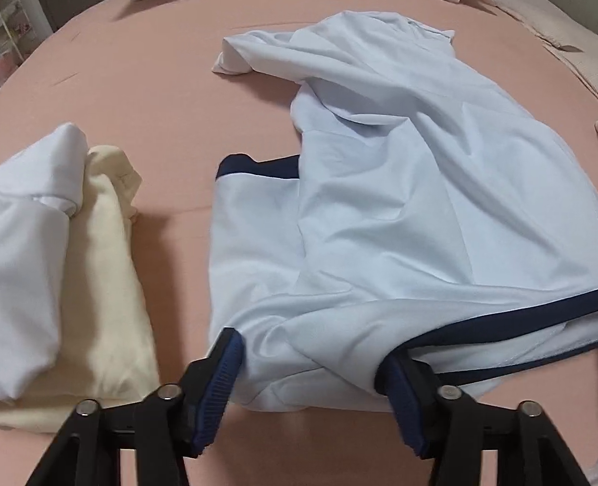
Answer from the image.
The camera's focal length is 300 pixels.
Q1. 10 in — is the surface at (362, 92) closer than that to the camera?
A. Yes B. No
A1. A. Yes

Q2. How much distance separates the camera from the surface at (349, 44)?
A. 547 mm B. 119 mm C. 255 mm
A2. C. 255 mm

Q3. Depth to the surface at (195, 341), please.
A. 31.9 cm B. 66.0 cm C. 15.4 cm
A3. C. 15.4 cm

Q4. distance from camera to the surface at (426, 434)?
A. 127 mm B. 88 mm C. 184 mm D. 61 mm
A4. D. 61 mm

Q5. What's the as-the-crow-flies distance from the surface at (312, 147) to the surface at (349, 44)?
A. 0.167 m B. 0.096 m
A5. A. 0.167 m

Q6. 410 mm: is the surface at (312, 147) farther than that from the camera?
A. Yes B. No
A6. B. No

